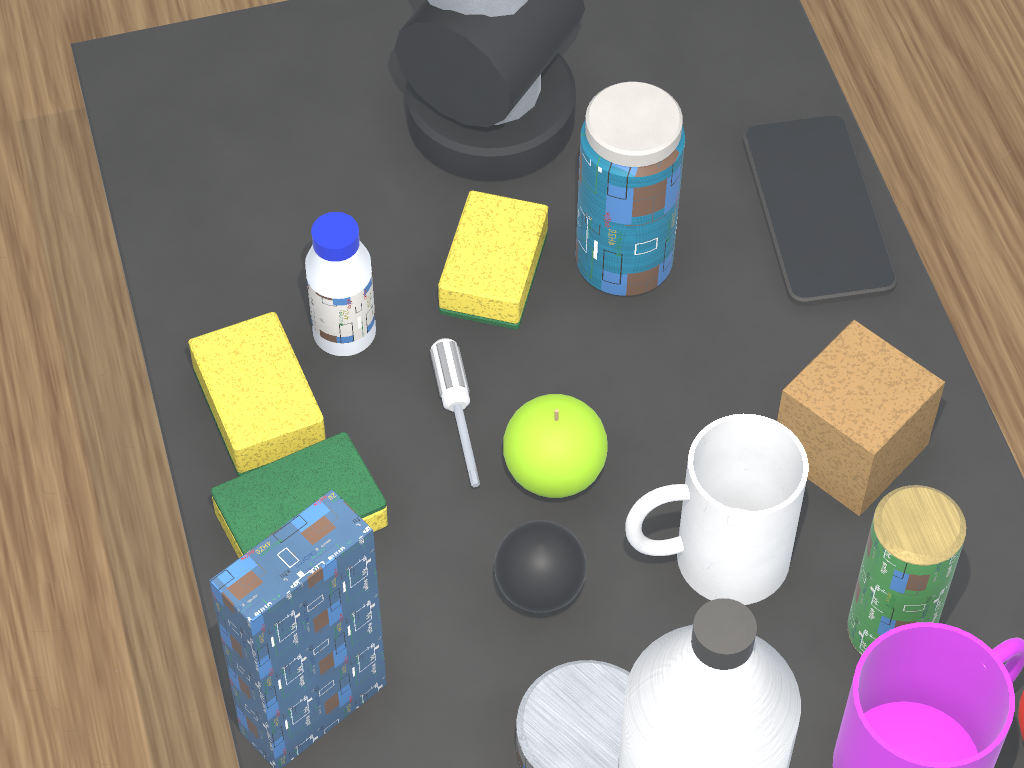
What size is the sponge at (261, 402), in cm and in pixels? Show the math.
True span: about 9.7 cm
Endpoints: (229, 326), (284, 456)
Span in pixels = sqrt((284 - 229)^2 + (456 - 326)^2) = 141 px
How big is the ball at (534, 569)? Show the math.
True span: about 5.6 cm
Endpoints: (499, 587), (581, 546)
Span in pixels = sqrt((581 - 499)^2 + (587 - 546)^2) = 92 px
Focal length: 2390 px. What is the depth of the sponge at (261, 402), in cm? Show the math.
Depth = focal length * true span / span in pixels = 2390 * 9.7 / 141 = 164.4 cm
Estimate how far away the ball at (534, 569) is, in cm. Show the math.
Depth = focal length * true span / span in pixels = 2390 * 5.6 / 92 = 145.5 cm
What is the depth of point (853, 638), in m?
1.465
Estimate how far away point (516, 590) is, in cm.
145.2
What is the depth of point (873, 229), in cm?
164.6
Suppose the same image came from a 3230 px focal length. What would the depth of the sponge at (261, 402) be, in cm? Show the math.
Depth = focal length * true span / span in pixels = 3230 * 9.7 / 141 = 222.2 cm
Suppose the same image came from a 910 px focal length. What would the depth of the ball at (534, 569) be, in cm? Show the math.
Depth = focal length * true span / span in pixels = 910 * 5.6 / 92 = 55.4 cm
